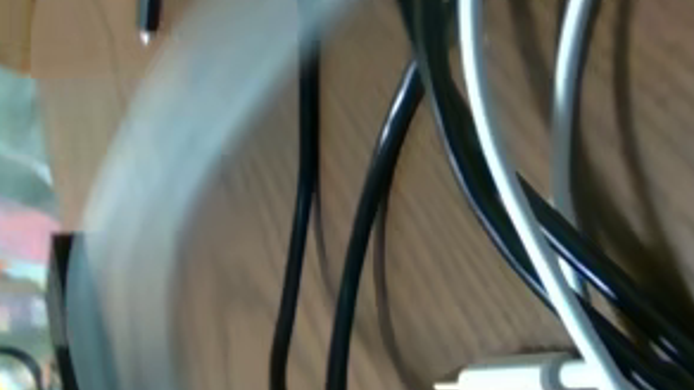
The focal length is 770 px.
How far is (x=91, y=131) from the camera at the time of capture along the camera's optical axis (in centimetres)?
47.4

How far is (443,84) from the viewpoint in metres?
0.141

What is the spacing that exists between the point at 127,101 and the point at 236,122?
0.513 feet

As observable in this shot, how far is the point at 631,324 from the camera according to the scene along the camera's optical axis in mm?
111

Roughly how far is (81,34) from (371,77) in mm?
386

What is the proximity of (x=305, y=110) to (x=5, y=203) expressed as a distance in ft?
2.698

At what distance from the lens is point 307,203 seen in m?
0.202

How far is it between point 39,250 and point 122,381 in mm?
653

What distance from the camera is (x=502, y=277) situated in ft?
0.448

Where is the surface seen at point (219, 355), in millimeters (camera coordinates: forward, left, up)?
(264, 45, -56)

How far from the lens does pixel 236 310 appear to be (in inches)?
9.86

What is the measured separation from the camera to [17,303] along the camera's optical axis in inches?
40.26

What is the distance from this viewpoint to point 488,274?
14.0 centimetres

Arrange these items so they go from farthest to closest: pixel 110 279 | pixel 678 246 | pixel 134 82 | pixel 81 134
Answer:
pixel 81 134 → pixel 110 279 → pixel 134 82 → pixel 678 246

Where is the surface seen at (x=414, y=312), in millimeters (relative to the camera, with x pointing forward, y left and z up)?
(159, -14, -24)

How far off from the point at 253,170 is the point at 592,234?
0.138m

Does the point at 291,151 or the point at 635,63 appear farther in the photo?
the point at 291,151

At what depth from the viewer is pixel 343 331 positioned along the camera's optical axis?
17.5cm

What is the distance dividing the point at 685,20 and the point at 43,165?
0.894m

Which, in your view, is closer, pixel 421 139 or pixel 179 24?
pixel 421 139

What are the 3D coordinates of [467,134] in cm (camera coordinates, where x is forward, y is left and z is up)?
(13.7, -2.0, 1.0)

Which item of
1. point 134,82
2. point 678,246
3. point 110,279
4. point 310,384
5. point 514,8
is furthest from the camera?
point 110,279

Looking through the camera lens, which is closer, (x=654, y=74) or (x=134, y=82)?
(x=654, y=74)
